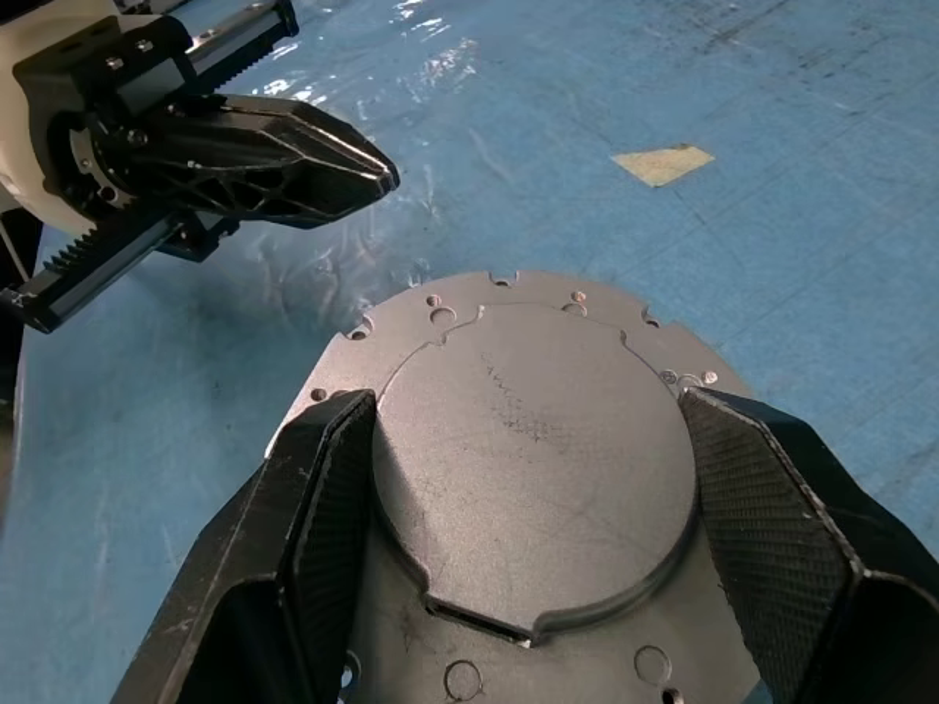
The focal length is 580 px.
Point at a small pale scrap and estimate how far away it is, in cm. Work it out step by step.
Pixel: (656, 167)
Edge pixels: (629, 172), (713, 158)
Apparent size = √((713 − 629)² + (172 − 158)²) = 85 px
Actual size ≈ 2.9 cm
Distance from the camera = focal length × actual size / apparent size = 580 × 2.9 / 85 = 19.8 cm
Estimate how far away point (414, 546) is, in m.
0.083
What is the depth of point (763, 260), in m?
0.170
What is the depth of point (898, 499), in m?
0.121
